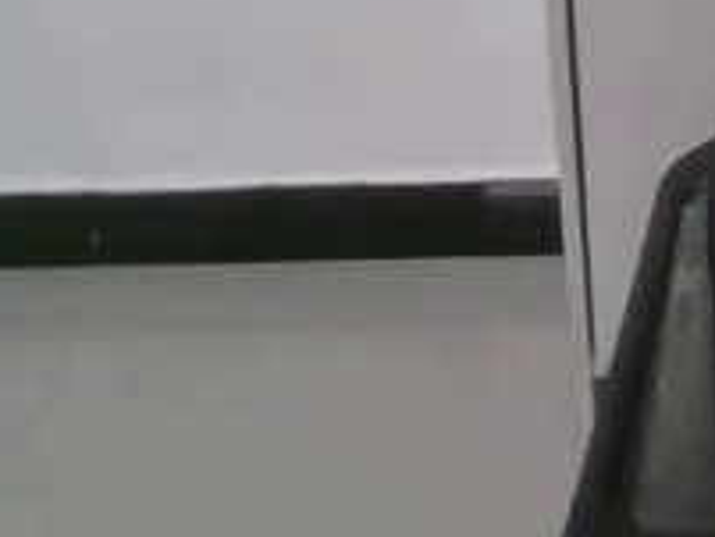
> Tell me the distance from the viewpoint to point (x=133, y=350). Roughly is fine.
Approximately 31 inches.
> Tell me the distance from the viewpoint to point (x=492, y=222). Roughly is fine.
Approximately 31 inches.
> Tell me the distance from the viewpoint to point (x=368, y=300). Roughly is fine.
Approximately 31 inches.
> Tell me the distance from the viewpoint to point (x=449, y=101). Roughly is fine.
Approximately 29 inches.
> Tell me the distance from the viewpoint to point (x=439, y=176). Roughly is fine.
Approximately 30 inches.
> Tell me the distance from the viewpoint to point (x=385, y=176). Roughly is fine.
Approximately 30 inches.
